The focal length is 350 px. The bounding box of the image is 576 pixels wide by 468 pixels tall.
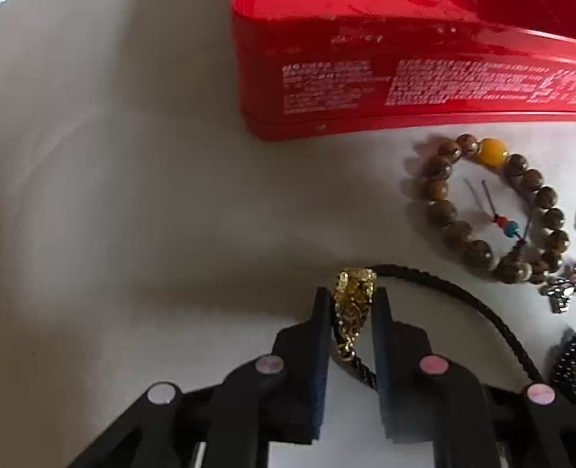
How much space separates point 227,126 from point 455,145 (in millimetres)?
109

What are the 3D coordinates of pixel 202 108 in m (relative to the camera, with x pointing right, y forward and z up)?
(-0.045, 0.167, 0.062)

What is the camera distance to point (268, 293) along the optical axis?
13.8cm

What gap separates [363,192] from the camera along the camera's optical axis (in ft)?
0.492

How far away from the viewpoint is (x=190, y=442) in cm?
6.9

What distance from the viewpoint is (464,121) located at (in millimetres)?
159

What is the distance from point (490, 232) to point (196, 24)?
0.207 m

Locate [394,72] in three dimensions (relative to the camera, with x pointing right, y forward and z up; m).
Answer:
(0.040, 0.122, 0.063)

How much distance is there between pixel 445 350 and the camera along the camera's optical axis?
12.7 centimetres

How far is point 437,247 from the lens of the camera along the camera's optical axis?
5.56 inches

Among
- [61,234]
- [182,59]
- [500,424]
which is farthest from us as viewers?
[182,59]

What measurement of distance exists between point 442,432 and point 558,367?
108mm

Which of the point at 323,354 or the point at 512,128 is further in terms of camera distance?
the point at 512,128

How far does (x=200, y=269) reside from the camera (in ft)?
0.464

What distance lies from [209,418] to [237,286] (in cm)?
7.0

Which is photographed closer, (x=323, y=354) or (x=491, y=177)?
(x=323, y=354)

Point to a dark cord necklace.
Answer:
[470,302]

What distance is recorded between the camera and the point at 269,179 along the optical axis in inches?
6.02
